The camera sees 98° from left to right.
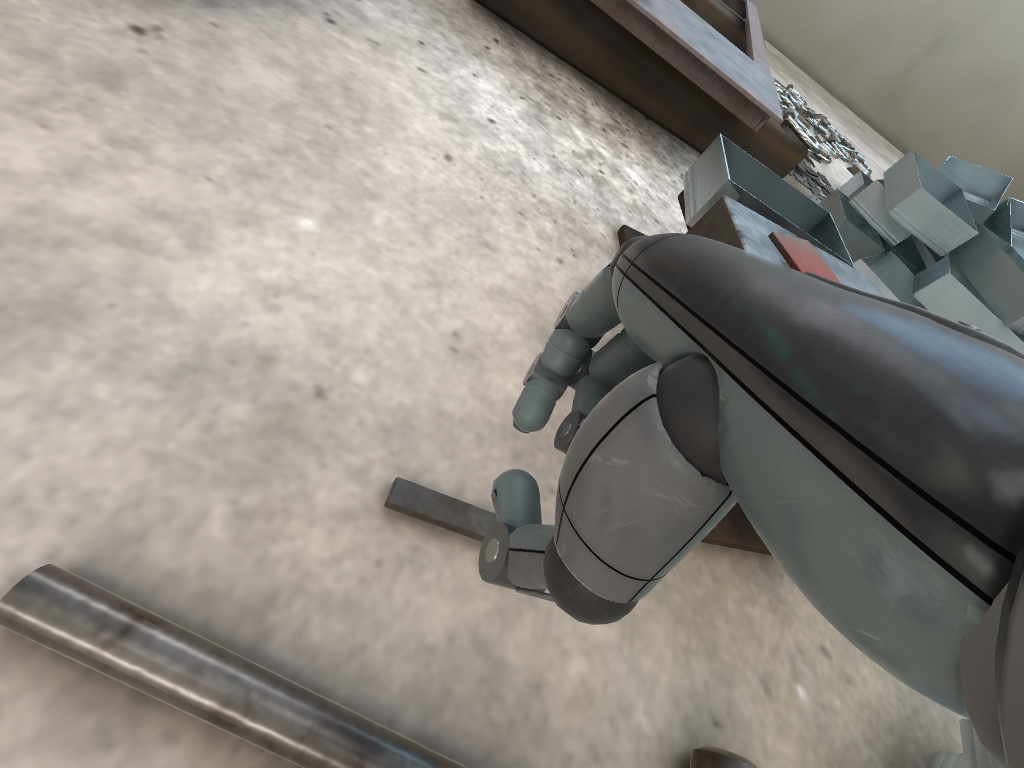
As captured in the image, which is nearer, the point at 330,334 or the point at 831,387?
the point at 831,387

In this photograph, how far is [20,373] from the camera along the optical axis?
0.594ft

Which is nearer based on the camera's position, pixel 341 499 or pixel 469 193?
pixel 341 499

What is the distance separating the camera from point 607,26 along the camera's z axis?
0.608 meters

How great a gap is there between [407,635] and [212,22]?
1.495 feet

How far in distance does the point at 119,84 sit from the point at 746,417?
1.296 feet

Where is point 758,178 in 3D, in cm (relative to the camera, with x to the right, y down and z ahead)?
(22.9, -19.1, 41.7)

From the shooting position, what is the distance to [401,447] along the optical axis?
23.8 centimetres

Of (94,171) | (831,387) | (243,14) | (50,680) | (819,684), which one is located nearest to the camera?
(831,387)

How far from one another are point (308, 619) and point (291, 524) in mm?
40

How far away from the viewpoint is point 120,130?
0.260m

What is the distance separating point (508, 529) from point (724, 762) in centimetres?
16.3

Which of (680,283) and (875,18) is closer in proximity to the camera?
(680,283)

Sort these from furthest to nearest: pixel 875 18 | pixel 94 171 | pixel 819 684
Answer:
pixel 875 18 → pixel 819 684 → pixel 94 171

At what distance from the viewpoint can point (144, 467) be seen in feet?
0.602

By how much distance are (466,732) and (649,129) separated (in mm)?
747

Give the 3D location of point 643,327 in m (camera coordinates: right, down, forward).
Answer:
(0.033, -0.014, 0.111)

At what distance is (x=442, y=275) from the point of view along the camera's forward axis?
1.040 ft

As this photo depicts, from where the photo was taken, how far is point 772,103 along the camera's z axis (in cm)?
55.1

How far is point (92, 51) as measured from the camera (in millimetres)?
280

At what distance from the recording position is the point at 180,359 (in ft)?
0.692

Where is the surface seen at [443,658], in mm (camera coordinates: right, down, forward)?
(-30, 120, 197)

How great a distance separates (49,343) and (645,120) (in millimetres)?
740
